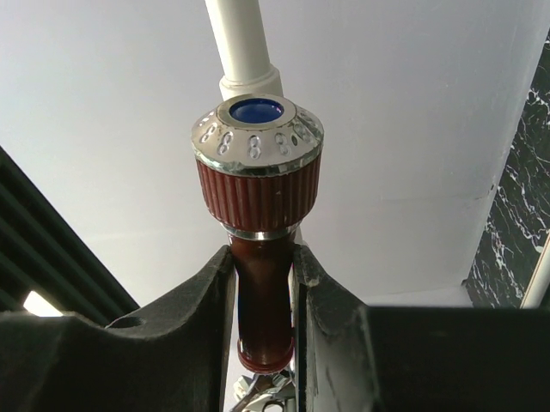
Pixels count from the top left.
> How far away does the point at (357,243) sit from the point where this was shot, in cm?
91.8 cm
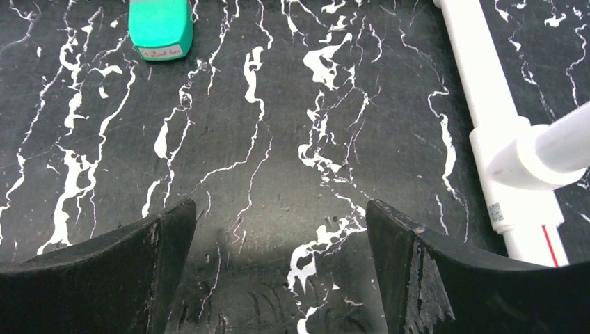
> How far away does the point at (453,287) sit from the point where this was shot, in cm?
7.0 cm
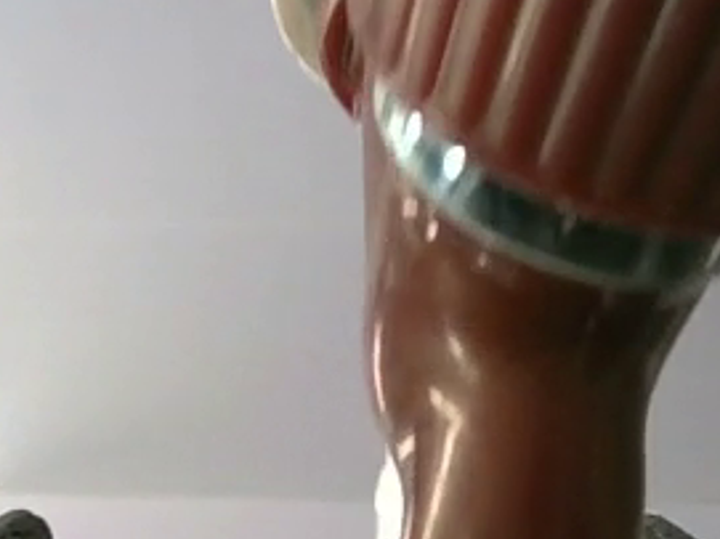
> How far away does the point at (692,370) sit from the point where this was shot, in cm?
91.1 cm
